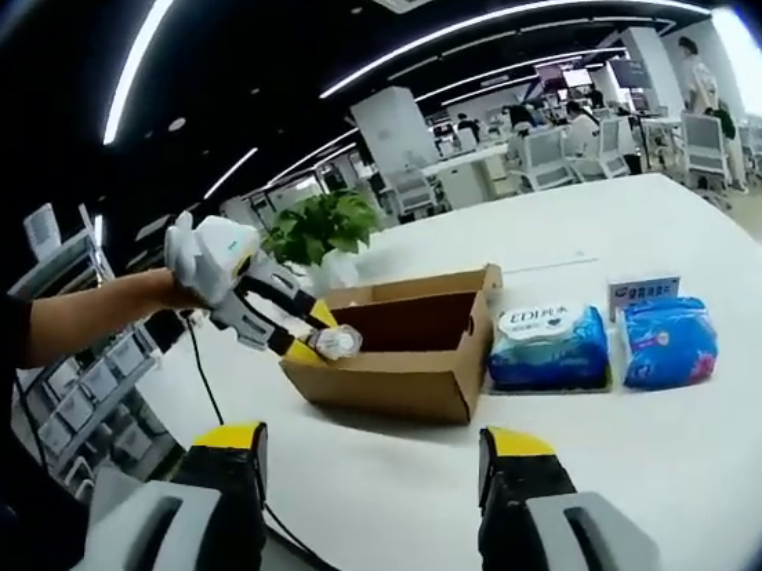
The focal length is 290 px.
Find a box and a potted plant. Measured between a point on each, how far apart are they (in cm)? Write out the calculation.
Box: at (425, 327), depth ~ 44.7 cm
Potted plant: at (319, 233), depth ~ 77.5 cm
Gap across the image ~ 31.4 cm
Depth gap = 77.5 - 44.7 = 32.8 cm
Distance = sqrt(gap across the image**2 + depth gap**2) = sqrt(31.4**2 + 32.8**2) = 45.4 cm
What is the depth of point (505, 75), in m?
4.32
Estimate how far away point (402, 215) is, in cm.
367.7
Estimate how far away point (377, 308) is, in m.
0.48
